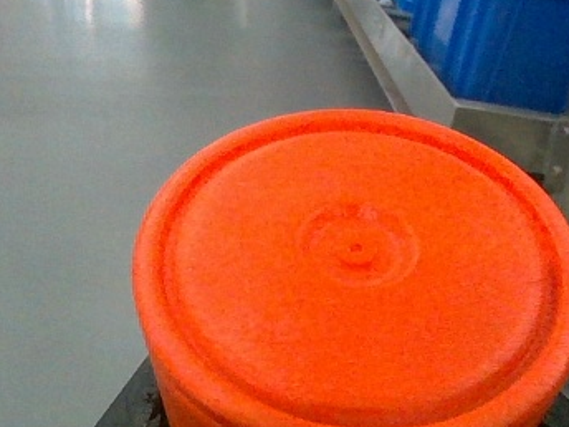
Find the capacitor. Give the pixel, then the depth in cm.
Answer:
(361, 263), 6.7 cm

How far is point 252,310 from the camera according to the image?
0.06 meters

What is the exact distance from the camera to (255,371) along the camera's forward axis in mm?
60

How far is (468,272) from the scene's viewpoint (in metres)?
0.07

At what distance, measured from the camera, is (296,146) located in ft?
0.25

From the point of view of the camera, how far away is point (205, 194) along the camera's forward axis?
0.07m

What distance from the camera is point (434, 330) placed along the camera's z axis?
6.3 cm

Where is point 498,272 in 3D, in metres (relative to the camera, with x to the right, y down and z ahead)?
(0.021, 0.006, 0.067)

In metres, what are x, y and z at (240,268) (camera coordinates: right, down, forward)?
(-0.004, 0.005, 0.066)

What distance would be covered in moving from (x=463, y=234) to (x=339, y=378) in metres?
0.02

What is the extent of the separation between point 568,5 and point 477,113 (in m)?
0.16

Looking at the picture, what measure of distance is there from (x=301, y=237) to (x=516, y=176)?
0.03 meters

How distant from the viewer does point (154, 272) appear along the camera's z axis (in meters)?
0.07

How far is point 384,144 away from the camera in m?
0.08
